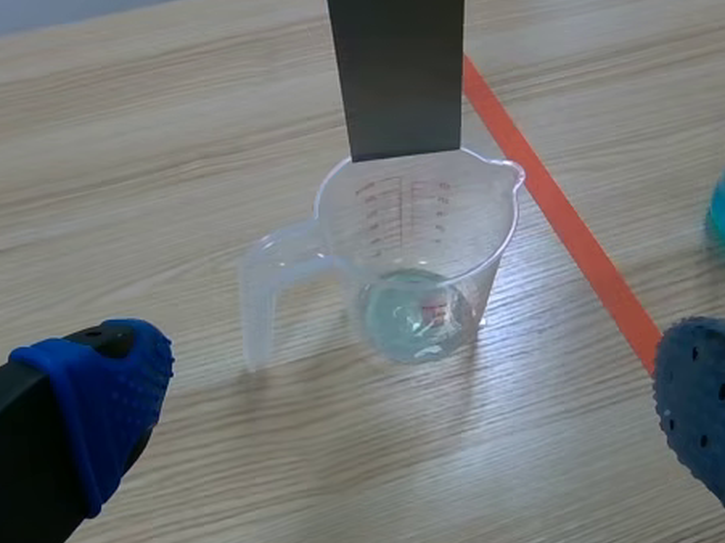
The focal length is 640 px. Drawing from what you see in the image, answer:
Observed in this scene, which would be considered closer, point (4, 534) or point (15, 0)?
point (4, 534)

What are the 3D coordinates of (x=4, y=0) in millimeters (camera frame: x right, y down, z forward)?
(-451, -340, 817)

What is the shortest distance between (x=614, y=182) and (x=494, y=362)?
162 mm

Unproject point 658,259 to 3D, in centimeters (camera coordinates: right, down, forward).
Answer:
(17.8, -0.7, 37.9)

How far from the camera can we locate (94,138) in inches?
18.51

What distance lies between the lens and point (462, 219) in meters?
0.34

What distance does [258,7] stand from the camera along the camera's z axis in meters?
0.57

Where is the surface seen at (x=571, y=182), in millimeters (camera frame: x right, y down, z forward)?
(138, -58, 420)

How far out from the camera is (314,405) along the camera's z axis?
13.10 inches

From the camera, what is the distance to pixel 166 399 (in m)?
0.34

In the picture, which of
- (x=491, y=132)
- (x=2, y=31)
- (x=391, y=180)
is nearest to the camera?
(x=391, y=180)

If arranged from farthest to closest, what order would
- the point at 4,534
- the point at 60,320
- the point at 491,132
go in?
1. the point at 491,132
2. the point at 60,320
3. the point at 4,534

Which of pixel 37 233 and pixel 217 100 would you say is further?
pixel 217 100

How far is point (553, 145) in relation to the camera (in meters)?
0.44

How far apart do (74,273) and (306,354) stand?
161 millimetres

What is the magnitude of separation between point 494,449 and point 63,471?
0.26 m

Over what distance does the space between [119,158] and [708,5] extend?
48.5 centimetres

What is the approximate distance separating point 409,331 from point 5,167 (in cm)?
32.9

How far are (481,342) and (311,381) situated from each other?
3.81 inches

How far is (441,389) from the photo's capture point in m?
0.33

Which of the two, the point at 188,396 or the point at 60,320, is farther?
the point at 60,320

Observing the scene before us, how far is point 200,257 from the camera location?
0.40 metres

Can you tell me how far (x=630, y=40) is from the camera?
1.675ft
